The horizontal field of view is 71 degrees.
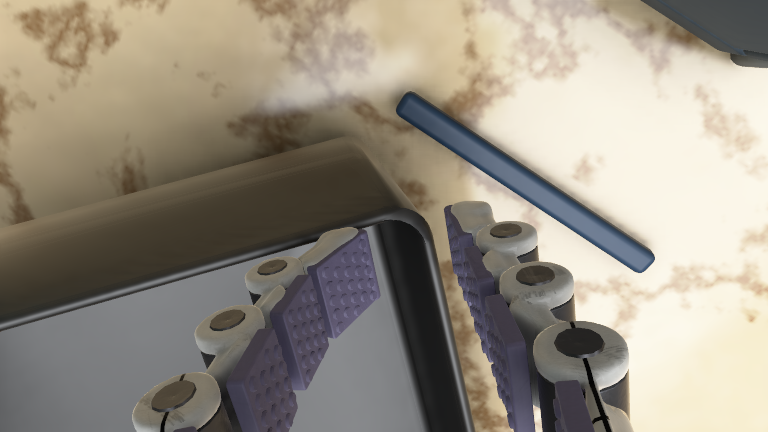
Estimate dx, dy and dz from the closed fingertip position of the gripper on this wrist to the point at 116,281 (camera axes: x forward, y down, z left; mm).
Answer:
(8, 3, 80)

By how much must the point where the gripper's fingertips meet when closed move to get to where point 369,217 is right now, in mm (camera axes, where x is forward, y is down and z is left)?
(11, -16, 7)

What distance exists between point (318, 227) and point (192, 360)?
19.5 cm

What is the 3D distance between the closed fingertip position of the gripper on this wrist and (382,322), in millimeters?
183

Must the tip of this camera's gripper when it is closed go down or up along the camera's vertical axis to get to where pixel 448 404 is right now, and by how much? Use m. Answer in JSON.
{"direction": "down", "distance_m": 0.060}

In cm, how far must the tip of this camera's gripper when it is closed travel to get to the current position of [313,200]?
5.2

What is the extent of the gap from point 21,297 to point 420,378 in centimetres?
22.5

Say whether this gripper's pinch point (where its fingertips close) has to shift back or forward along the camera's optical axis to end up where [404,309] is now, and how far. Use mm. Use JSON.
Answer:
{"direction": "forward", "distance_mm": 153}

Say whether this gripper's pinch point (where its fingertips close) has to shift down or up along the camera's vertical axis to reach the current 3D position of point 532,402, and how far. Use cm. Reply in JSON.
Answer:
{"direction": "down", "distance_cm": 1.8}

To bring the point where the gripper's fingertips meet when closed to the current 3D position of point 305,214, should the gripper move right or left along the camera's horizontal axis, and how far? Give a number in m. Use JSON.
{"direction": "left", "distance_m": 0.028}

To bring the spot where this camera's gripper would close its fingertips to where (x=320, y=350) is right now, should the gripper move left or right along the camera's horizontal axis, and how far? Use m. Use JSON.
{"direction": "left", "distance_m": 0.019}

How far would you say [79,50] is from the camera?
0.978ft

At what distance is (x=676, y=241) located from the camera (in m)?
0.291

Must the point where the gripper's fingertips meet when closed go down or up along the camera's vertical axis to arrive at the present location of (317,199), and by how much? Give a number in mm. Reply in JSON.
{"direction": "up", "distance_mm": 22}

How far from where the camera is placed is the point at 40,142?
323mm

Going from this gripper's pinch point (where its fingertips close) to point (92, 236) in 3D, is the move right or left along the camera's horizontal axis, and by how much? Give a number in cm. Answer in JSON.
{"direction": "left", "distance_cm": 11.7}

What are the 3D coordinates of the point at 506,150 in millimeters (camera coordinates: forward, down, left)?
(286, -35, -65)

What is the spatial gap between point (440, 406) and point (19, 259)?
18.7 centimetres

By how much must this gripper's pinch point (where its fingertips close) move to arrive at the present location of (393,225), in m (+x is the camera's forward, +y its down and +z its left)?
(0.085, -0.012, -0.001)

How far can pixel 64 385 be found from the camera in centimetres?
30.3
